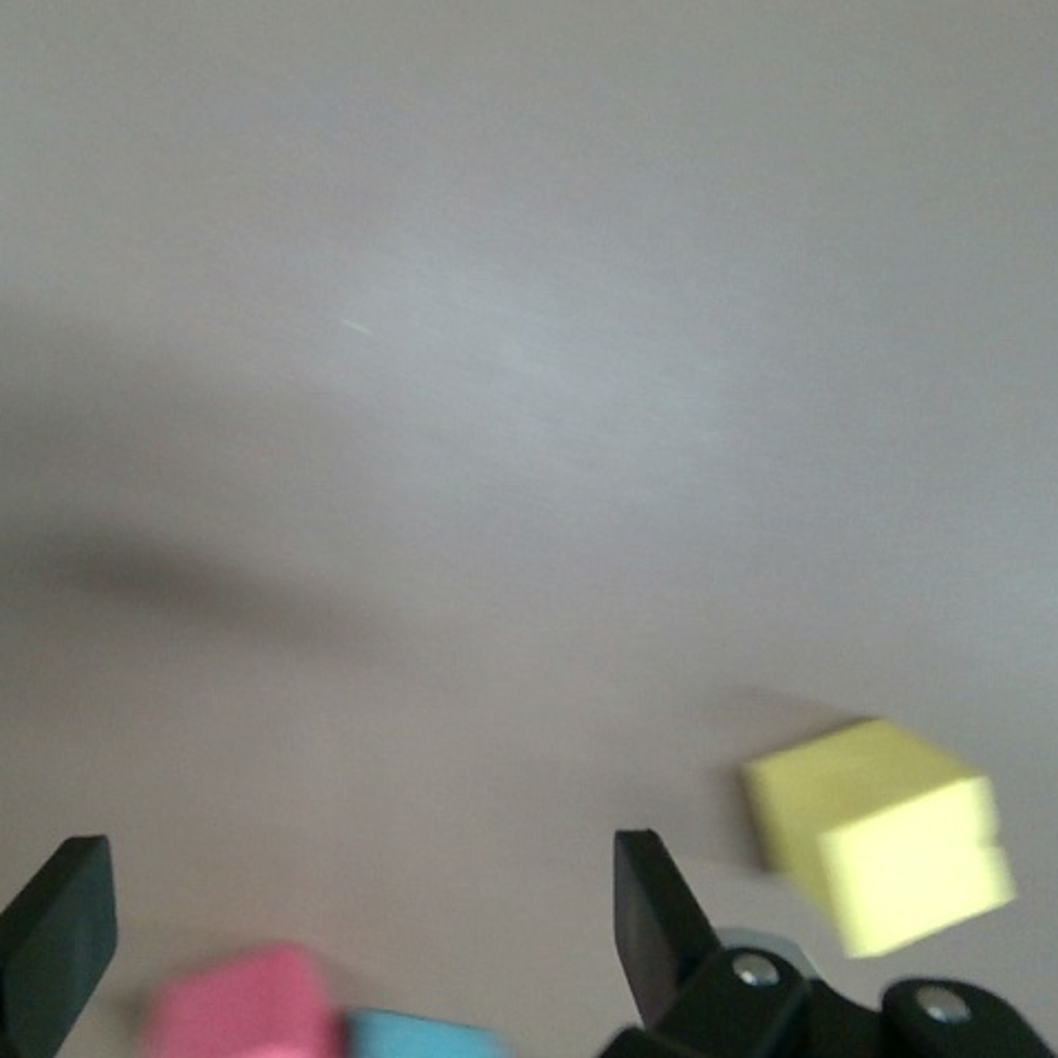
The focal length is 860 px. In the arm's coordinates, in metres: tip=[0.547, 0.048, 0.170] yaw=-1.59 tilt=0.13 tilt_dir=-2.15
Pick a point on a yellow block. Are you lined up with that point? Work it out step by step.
Yellow block: at (880, 821)
Going straight down, the gripper lands at: (341, 606)
Offset right in the picture ≈ 0.196 m
Offset up in the picture ≈ -0.077 m
Picture right, in the arm's axes = (cos(yaw), sin(yaw)) = (cos(-1.59), sin(-1.59)) = (-0.019, -1.000)
Picture up, in the arm's axes = (-sin(yaw), cos(yaw)) = (1.000, -0.019)
Move = offset right · picture right + offset up · picture up = 0.196 · (-0.019, -1.000) + (-0.077) · (1.000, -0.019) = (-0.081, -0.195) m
Target = tip + move = (0.547, 0.048) + (-0.081, -0.195) = (0.466, -0.147) m
Length of the move = √((-0.081)² + (-0.195)²) = 0.211 m
Lined up (within 0.02 m)? 0.211 ≥ 0.02, so no
